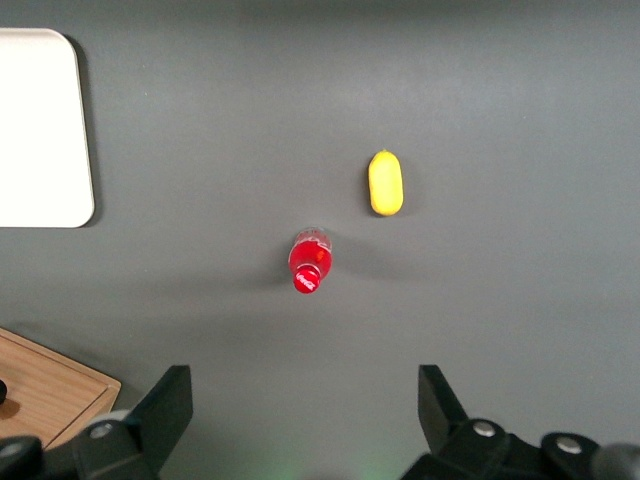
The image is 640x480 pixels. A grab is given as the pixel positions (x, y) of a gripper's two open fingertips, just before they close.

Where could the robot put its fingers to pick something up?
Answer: [[283, 262], [332, 268]]

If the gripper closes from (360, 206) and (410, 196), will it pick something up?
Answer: Yes

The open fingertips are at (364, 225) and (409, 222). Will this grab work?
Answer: No

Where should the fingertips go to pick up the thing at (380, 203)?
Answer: [[360, 185], [405, 180]]

